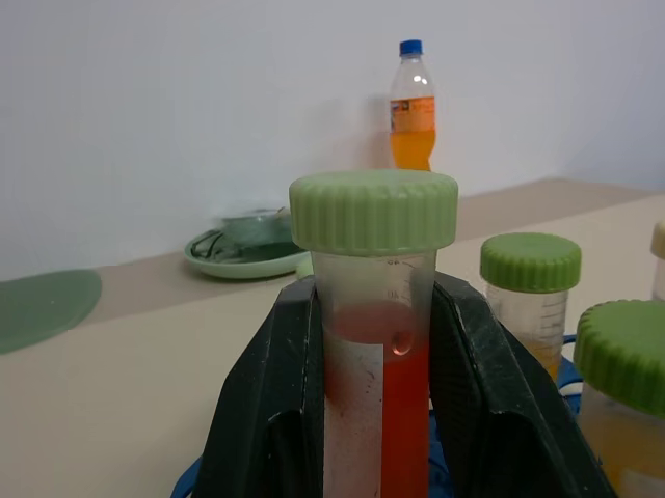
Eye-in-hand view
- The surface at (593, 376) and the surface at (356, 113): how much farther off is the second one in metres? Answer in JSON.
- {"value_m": 0.516}
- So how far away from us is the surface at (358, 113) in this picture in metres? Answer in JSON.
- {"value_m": 0.615}
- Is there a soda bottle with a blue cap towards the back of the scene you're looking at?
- Yes, there is.
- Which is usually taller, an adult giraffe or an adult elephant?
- An adult giraffe.
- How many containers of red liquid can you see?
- Just one.
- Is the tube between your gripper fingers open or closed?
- It is closed with a light green screw cap.
